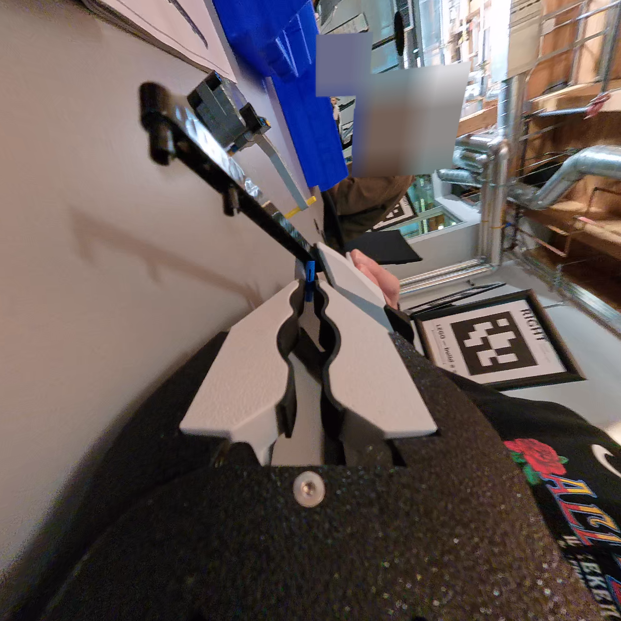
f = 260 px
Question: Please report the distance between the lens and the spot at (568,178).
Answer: Around 2.35 meters.

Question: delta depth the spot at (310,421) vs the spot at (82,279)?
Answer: Around 0.15 meters.

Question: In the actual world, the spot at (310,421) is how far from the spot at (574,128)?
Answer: Around 4.68 meters.

